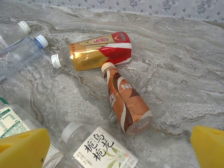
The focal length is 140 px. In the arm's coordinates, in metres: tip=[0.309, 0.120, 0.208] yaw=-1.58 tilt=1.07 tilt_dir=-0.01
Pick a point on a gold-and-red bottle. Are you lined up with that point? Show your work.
Gold-and-red bottle: at (98, 51)
Going straight down, the gripper lands at: (119, 161)
Error right in the image ≈ -0.045 m
Error up in the image ≈ 0.209 m
Image right, in the arm's axes = (cos(yaw), sin(yaw)) = (cos(-1.58), sin(-1.58)) = (-0.009, -1.000)
Image up, in the arm's axes = (-sin(yaw), cos(yaw)) = (1.000, -0.009)
Move = error right × image right + error up × image up = -0.045 × (-0.009, -1.000) + 0.209 × (1.000, -0.009) = (0.209, 0.043) m
New position = tip + move = (0.309, 0.120) + (0.209, 0.043) = (0.518, 0.163) m
Distance to move = √(0.209² + 0.043²) = 0.213 m
Lined up (within 0.02 m)? 0.213 ≥ 0.02, so no
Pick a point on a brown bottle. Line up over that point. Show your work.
Brown bottle: at (127, 105)
Going straight down, the gripper lands at: (119, 161)
Error right in the image ≈ 0.014 m
Error up in the image ≈ 0.082 m
Image right, in the arm's axes = (cos(yaw), sin(yaw)) = (cos(-1.58), sin(-1.58)) = (-0.009, -1.000)
Image up, in the arm's axes = (-sin(yaw), cos(yaw)) = (1.000, -0.009)
Move = error right × image right + error up × image up = 0.014 × (-0.009, -1.000) + 0.082 × (1.000, -0.009) = (0.082, -0.015) m
New position = tip + move = (0.309, 0.120) + (0.082, -0.015) = (0.391, 0.105) m
Distance to move = √(0.082² + (-0.015)²) = 0.083 m
Lined up before moving (within 0.02 m)? 0.083 ≥ 0.02, so no
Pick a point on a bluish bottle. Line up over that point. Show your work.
Bluish bottle: at (20, 51)
Going straight down, the gripper lands at: (119, 161)
Error right in the image ≈ -0.232 m
Error up in the image ≈ 0.229 m
Image right, in the arm's axes = (cos(yaw), sin(yaw)) = (cos(-1.58), sin(-1.58)) = (-0.009, -1.000)
Image up, in the arm's axes = (-sin(yaw), cos(yaw)) = (1.000, -0.009)
Move = error right × image right + error up × image up = -0.232 × (-0.009, -1.000) + 0.229 × (1.000, -0.009) = (0.231, 0.230) m
New position = tip + move = (0.309, 0.120) + (0.231, 0.230) = (0.540, 0.350) m
Distance to move = √(0.231² + 0.230²) = 0.326 m
Lined up before moving (within 0.02 m)? 0.326 ≥ 0.02, so no
